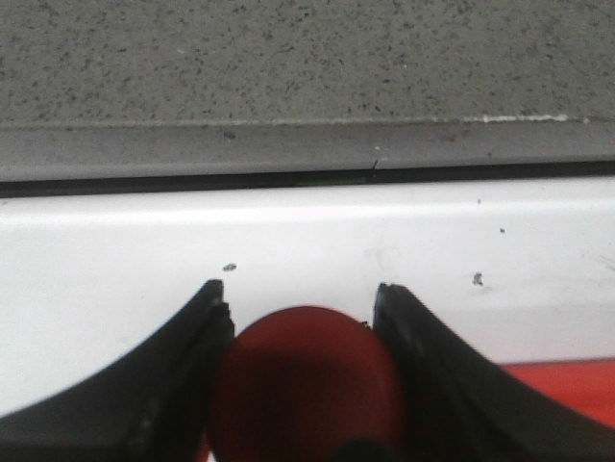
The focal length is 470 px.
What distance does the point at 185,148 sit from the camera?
0.220 meters

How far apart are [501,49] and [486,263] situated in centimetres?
12.6

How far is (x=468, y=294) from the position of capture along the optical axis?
278mm

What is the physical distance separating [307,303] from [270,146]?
10.4 cm

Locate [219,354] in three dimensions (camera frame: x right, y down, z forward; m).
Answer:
(-0.020, 0.033, 0.108)

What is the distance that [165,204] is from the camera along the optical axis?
28.6cm

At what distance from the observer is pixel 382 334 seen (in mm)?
116

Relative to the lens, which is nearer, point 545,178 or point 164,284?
point 164,284

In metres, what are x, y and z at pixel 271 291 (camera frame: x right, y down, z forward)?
(-0.021, 0.047, 0.273)

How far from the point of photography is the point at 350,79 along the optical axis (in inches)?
8.26

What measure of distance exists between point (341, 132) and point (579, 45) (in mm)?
121

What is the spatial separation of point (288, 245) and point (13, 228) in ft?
0.524

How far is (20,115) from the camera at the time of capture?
0.195 meters

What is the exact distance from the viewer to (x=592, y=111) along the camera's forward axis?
0.213 metres

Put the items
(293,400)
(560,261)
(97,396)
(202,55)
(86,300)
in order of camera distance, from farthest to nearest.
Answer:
(560,261)
(86,300)
(202,55)
(293,400)
(97,396)

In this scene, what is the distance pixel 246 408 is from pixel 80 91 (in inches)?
6.36

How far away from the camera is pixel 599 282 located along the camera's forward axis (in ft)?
0.930

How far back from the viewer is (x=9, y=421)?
0.064 metres

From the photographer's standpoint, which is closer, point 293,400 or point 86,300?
point 293,400

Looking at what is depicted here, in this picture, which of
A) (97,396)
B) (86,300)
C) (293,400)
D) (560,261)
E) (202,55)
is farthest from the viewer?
(560,261)

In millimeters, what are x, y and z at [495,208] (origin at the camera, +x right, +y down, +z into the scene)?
(118, -1, 298)

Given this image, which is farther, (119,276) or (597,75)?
(119,276)

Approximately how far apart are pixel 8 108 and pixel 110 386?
0.169 meters
